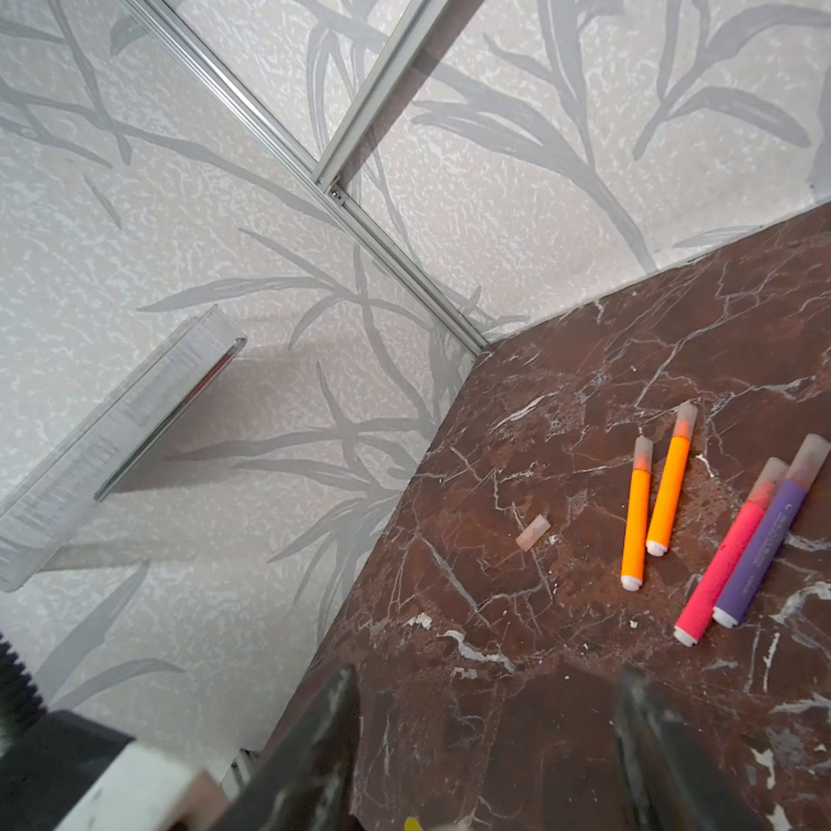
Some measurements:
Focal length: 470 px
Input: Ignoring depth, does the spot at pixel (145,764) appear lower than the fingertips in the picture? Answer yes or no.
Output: Yes.
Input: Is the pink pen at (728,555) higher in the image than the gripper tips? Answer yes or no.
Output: Yes.
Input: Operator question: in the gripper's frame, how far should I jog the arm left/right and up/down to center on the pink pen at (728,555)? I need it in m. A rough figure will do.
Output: Right 0.17m, down 0.13m.
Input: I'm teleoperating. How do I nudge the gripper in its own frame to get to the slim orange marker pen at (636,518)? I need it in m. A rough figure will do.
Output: Right 0.13m, down 0.15m, forward 0.24m.
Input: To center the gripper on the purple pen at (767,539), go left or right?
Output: Right.
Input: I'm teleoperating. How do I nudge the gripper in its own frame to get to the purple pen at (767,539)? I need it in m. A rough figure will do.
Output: Right 0.19m, down 0.11m, forward 0.17m.
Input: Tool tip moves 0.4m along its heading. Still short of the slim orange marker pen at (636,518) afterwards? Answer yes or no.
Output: No.
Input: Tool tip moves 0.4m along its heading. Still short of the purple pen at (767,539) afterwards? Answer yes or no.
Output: No.
